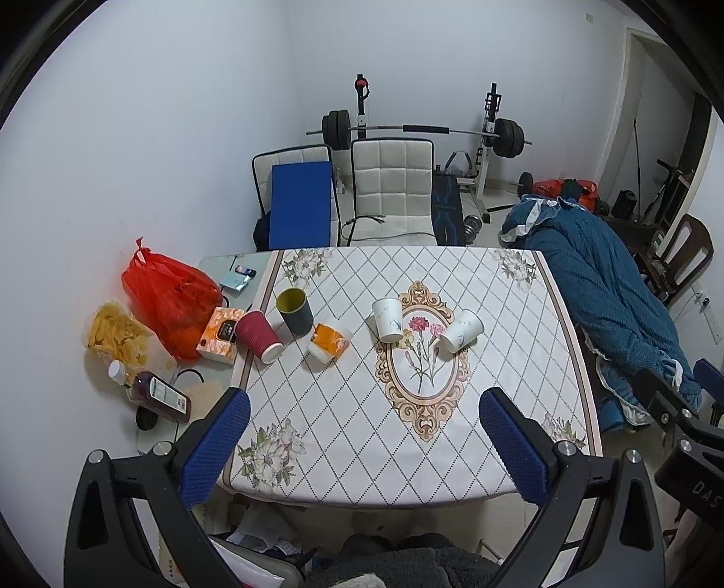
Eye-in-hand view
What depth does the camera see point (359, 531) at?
It's roughly 33.5 in from the lens.
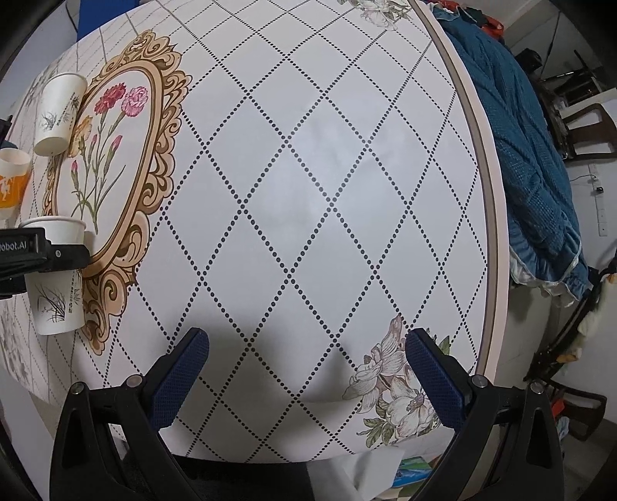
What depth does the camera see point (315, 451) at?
It's roughly 7.0 in from the lens.
